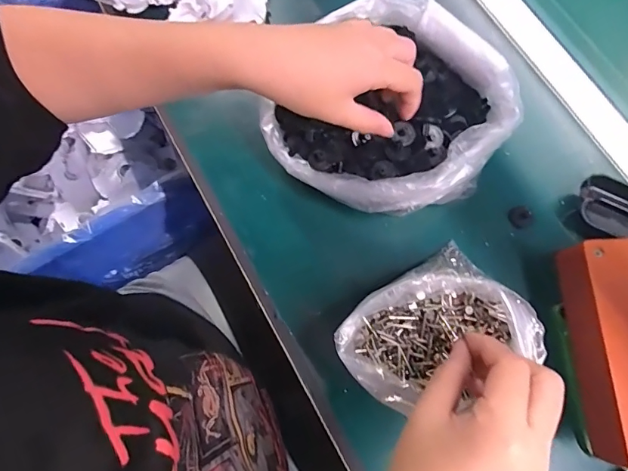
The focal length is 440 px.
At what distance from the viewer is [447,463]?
0.202 m

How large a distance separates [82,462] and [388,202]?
251 millimetres

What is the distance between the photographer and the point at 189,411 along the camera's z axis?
0.915 ft

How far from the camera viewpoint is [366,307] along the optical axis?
0.961 feet

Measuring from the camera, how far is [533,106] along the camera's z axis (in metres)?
0.410

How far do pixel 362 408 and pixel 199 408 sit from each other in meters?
0.123

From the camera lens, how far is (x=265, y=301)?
1.201ft

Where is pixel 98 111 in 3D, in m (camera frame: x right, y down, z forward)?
(-0.153, -0.089, 0.317)

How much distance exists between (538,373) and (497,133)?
0.639 feet

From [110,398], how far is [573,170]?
421 millimetres

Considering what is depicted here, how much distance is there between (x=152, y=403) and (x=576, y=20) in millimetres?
1457

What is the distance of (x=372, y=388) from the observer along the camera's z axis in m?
0.281

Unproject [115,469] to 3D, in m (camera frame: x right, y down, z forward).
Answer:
(-0.087, 0.103, 0.199)

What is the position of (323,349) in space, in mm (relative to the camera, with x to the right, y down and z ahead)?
(9, 92, 356)

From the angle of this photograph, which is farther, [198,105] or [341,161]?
[198,105]

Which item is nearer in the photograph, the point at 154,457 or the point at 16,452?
the point at 16,452

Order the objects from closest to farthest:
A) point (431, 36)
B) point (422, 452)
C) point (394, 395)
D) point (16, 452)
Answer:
point (16, 452), point (422, 452), point (394, 395), point (431, 36)

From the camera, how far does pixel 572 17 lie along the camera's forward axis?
1219 millimetres

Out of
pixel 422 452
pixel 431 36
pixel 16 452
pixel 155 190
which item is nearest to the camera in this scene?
pixel 16 452

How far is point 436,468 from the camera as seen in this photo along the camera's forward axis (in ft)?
0.670

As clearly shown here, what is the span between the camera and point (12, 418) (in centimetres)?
18.4

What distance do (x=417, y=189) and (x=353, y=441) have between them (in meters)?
0.198

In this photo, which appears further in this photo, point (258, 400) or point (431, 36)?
point (258, 400)
